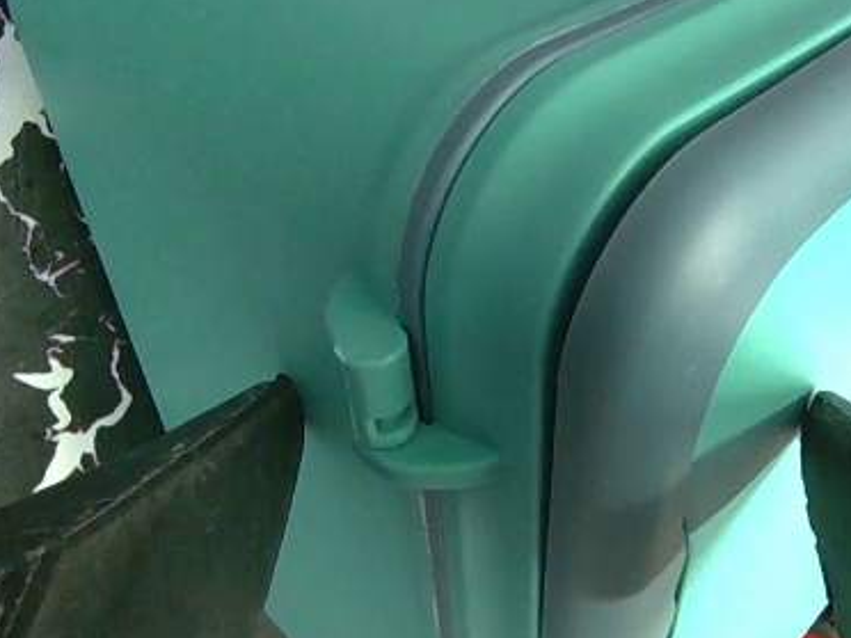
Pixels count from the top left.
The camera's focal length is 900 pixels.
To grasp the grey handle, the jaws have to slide right.
